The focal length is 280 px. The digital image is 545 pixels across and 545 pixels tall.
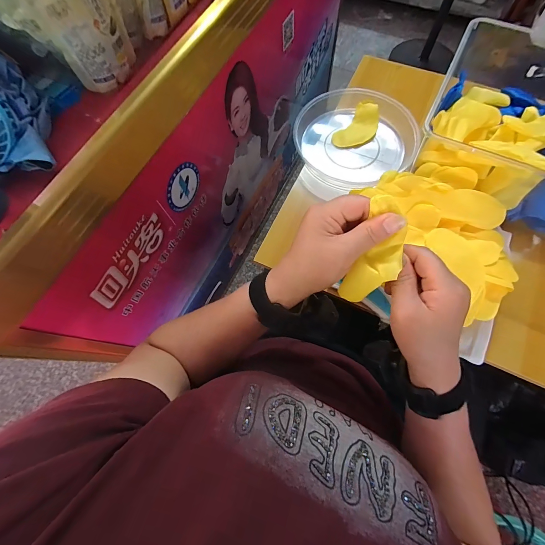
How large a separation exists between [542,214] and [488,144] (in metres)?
0.151

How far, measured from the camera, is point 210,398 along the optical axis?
253 millimetres

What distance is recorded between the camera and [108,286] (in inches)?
17.36

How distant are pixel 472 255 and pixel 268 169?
1.995 ft

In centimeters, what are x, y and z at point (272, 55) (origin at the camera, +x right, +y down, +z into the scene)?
(0.0, -46.9, 59.6)

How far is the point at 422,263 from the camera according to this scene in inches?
10.23

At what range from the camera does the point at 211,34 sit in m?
0.387

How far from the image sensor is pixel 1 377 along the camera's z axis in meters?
0.899

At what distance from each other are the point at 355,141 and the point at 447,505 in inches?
22.49

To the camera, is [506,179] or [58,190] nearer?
[58,190]

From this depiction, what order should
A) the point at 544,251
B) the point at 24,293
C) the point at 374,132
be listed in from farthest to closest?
1. the point at 374,132
2. the point at 544,251
3. the point at 24,293

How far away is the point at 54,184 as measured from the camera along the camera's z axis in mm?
300

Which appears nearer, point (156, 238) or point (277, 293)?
point (277, 293)

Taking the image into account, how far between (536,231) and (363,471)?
51.0 centimetres

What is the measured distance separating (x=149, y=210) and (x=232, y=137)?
250 mm

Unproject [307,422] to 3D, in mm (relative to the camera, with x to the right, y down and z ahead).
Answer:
(32, 133, 259)

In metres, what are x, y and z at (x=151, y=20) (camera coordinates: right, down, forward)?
(-0.162, -0.340, 0.372)

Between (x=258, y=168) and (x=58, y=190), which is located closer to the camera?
(x=58, y=190)

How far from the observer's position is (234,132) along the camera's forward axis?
1.909ft

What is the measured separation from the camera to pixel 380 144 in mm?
561

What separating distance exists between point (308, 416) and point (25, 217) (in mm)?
341

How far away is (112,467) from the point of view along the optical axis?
7.13 inches

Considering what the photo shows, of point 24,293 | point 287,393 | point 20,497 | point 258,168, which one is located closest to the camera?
point 20,497
